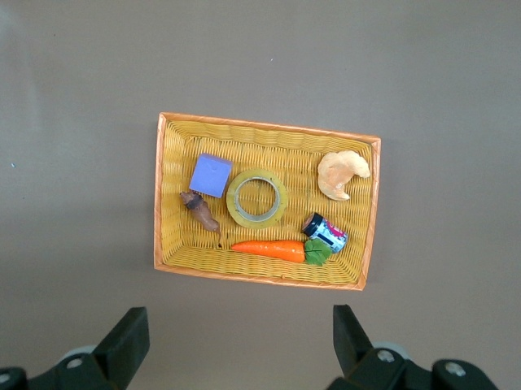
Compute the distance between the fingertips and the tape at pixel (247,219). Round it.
0.43 m
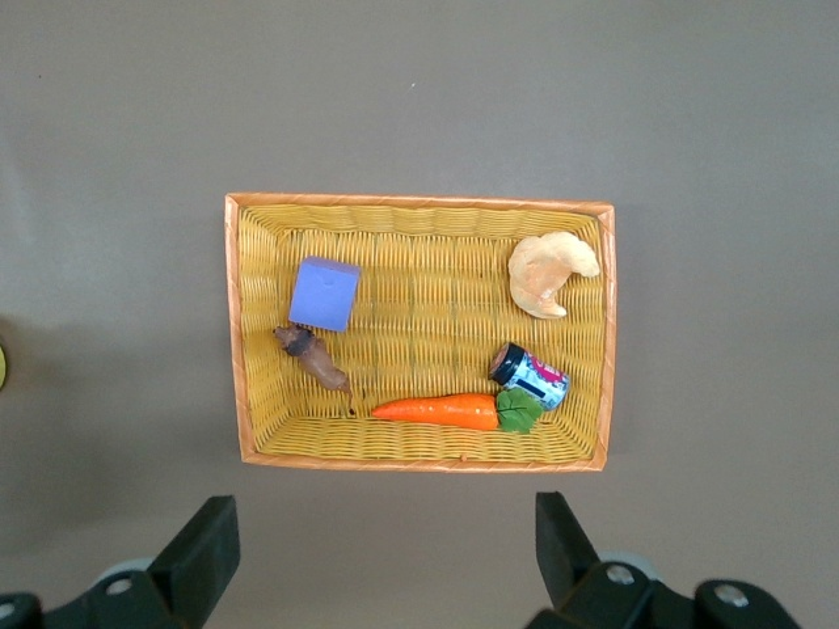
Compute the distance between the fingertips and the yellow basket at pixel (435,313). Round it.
0.42 m
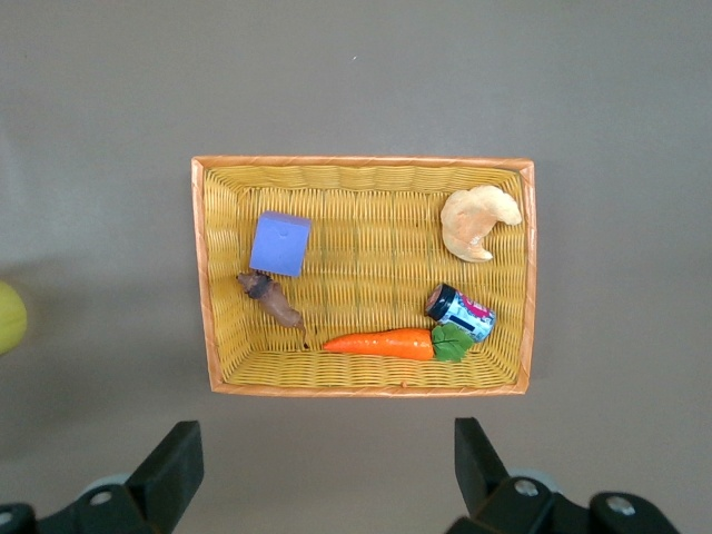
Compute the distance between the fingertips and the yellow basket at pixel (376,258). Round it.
0.41 m
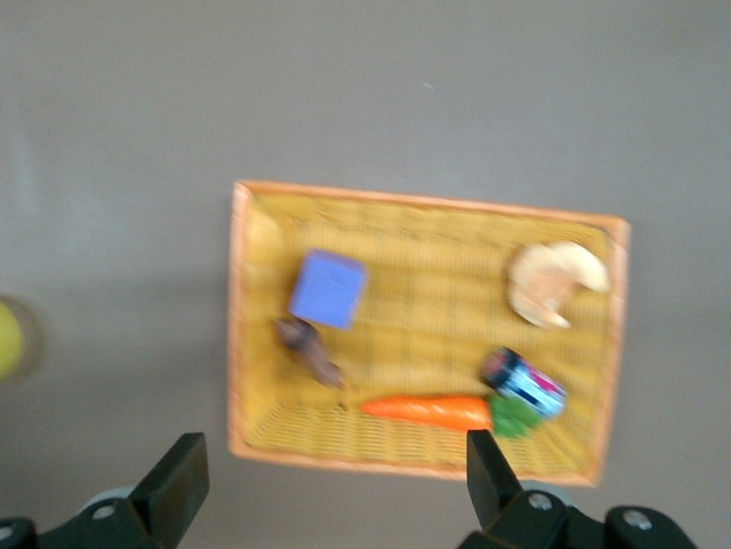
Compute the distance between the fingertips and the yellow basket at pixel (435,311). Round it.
0.35 m
